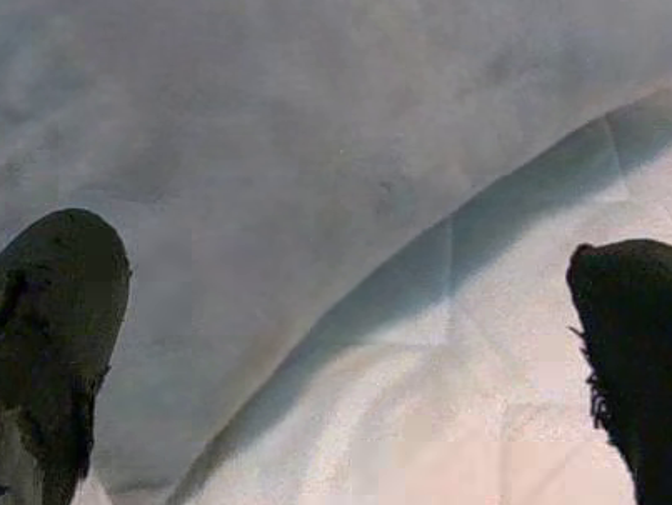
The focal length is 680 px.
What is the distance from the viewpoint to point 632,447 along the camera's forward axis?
0.090 m

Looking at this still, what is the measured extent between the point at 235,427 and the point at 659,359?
0.204m

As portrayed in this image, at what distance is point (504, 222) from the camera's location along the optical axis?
337 mm

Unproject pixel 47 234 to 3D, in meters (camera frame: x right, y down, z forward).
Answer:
(-0.038, -0.002, 0.088)

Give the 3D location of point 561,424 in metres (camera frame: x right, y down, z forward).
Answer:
(0.078, 0.060, 0.250)

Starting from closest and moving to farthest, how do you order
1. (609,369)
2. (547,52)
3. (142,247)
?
(609,369)
(142,247)
(547,52)

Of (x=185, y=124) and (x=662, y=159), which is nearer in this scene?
(x=185, y=124)

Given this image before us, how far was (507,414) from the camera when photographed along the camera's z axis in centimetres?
25.5

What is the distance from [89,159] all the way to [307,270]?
83 millimetres

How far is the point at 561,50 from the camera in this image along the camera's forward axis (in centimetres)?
28.0

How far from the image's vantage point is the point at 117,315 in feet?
0.327

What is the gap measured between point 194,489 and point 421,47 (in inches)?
7.01

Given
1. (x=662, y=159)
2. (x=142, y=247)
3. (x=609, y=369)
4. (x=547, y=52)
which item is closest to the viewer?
(x=609, y=369)

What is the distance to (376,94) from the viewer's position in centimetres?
23.9

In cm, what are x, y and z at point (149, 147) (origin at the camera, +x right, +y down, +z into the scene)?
(-5.9, -3.3, 21.0)

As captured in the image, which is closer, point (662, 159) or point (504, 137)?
point (504, 137)

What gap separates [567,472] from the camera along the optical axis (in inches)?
9.29

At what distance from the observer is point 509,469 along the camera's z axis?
0.784 feet

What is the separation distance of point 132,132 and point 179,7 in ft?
0.139

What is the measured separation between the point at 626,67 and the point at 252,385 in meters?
0.213

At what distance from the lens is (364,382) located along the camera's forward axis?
10.76 inches

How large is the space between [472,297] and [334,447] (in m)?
0.092

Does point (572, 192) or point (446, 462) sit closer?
point (446, 462)
